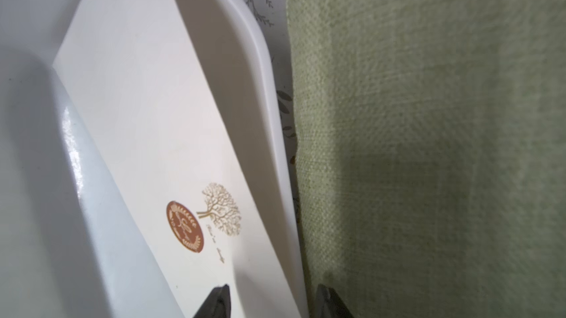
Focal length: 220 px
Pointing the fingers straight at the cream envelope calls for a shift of 67 mm left and 84 mm up.
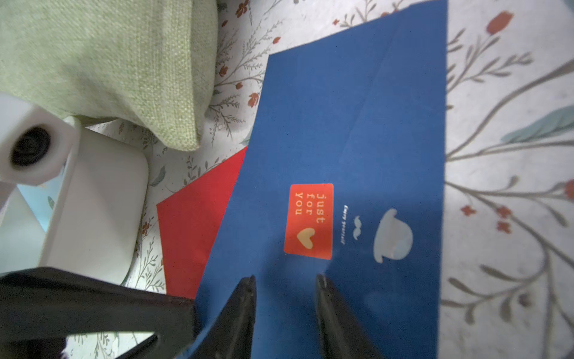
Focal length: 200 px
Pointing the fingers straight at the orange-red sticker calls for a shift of 13 mm right and 20 mm up.
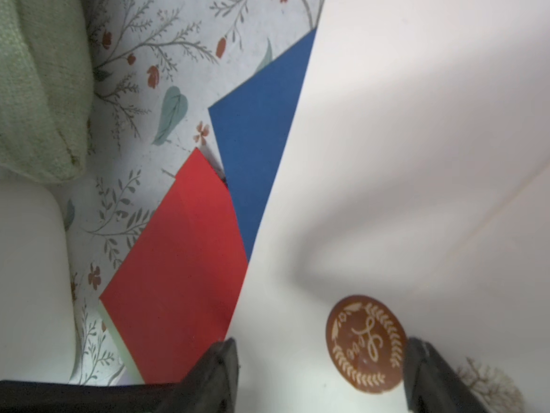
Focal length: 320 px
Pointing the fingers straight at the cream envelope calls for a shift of 55 mm right and 61 mm up.
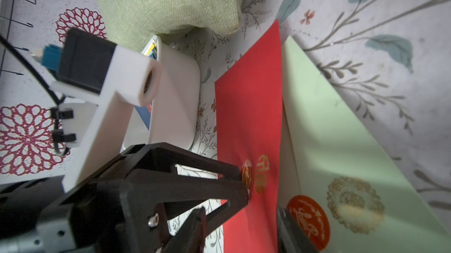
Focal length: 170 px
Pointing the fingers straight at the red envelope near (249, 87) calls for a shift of 8 mm right and 45 mm up.
